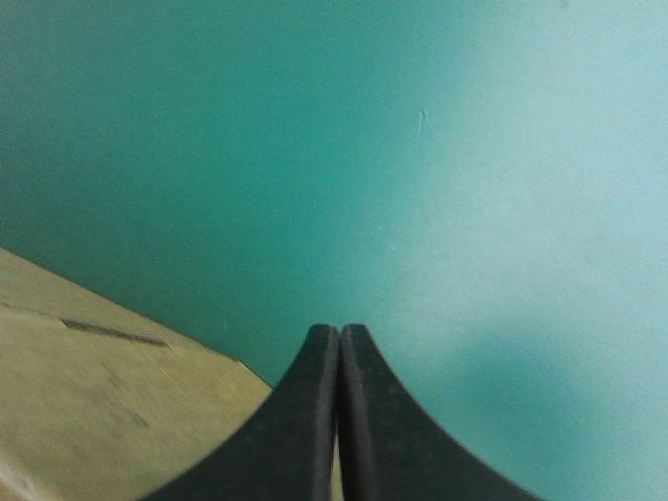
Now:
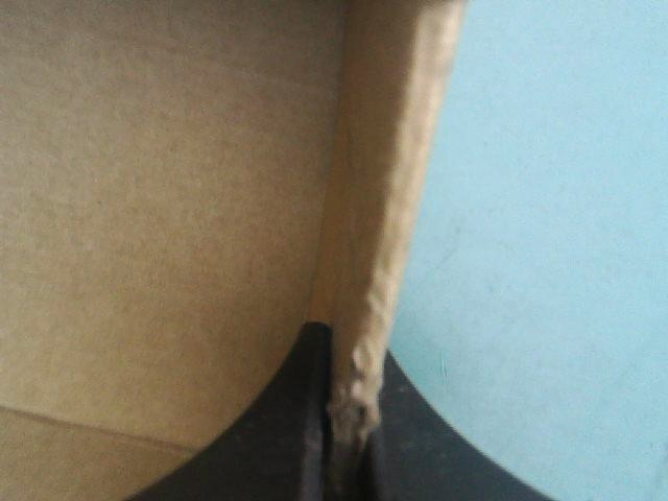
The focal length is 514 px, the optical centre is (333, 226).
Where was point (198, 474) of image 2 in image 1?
on the gripper
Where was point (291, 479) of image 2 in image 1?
on the gripper
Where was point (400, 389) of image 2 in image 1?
on the gripper
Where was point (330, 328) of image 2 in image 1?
on the gripper
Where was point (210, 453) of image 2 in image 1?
on the gripper
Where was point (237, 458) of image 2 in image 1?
on the gripper
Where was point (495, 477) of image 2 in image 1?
on the gripper
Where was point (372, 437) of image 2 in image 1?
on the gripper
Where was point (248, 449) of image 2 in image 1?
on the gripper
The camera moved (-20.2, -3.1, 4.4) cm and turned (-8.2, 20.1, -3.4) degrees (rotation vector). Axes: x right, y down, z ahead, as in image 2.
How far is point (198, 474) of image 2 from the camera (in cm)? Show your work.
In image 1: it moves with the camera, so can't triangulate
Estimated depth ~ 6.4 cm
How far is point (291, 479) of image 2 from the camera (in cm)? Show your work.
In image 1: it moves with the camera, so can't triangulate
Estimated depth ~ 6.3 cm
